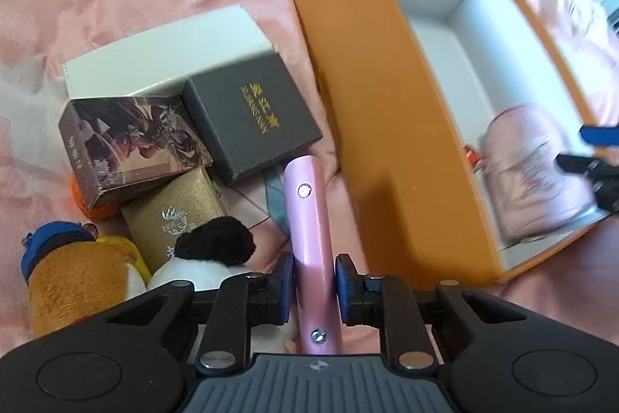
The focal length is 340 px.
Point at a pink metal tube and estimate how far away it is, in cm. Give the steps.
Pixel: (310, 223)
Endpoints: (294, 257), (331, 253)
Size in the image = √((331 − 294)² + (257 − 253)²) = 37 px
Real size ≈ 1.6 cm
Depth = focal length × real size ÷ size in the image = 340 × 1.6 ÷ 37 = 14.7 cm
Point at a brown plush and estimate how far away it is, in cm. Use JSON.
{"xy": [77, 282], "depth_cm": 11.1}
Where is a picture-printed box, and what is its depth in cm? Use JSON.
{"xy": [136, 146], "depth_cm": 16.9}
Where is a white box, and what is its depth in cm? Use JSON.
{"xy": [168, 55], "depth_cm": 20.9}
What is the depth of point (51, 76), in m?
0.185
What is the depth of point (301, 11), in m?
0.290
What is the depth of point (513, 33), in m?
0.298
